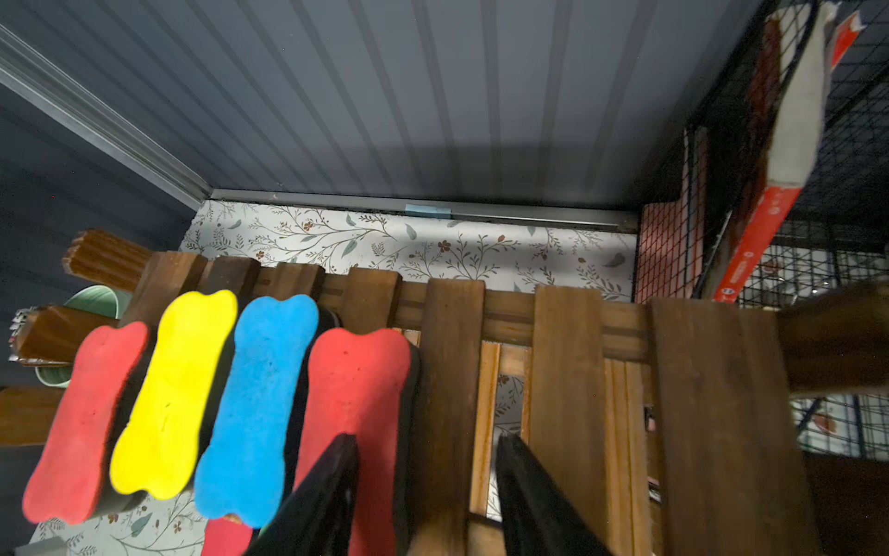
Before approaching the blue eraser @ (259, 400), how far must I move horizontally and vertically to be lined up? 6.1cm to the left, 0.1cm up
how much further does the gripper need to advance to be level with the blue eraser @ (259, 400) 1.7cm
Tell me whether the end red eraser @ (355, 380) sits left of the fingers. Yep
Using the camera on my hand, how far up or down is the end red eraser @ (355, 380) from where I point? 1.2cm up
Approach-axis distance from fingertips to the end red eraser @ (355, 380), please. 1.5cm
